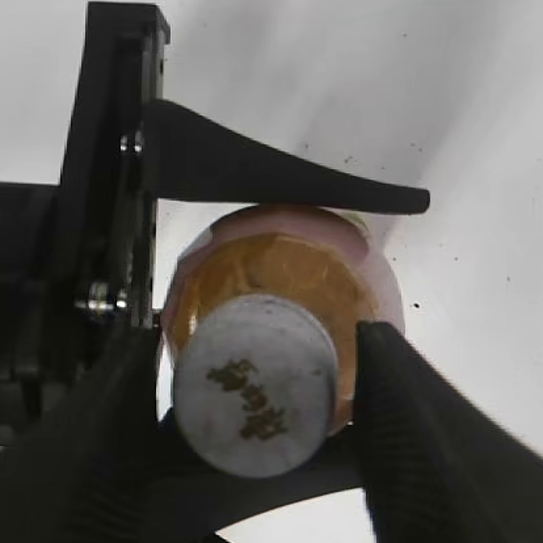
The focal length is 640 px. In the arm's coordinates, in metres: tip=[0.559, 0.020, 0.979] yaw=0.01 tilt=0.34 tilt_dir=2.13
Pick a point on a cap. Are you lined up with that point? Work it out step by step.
Cap: at (253, 388)
Where the gripper would land: (256, 374)
Error right in the picture ≈ 0.002 m
Error up in the picture ≈ 0.003 m
Picture right, in the arm's axes = (cos(yaw), sin(yaw)) = (cos(0.01), sin(0.01)) = (1.000, 0.010)
Picture up, in the arm's axes = (-sin(yaw), cos(yaw)) = (-0.010, 1.000)
Move = error right × picture right + error up × picture up = 0.002 × (1.000, 0.010) + 0.003 × (-0.010, 1.000) = (0.002, 0.003) m
New position = tip + move = (0.559, 0.020) + (0.002, 0.003) = (0.561, 0.023) m
Length of the move = √(0.002² + 0.003²) = 0.004 m
Lined up (within 0.02 m)? 0.004 < 0.02, so yes
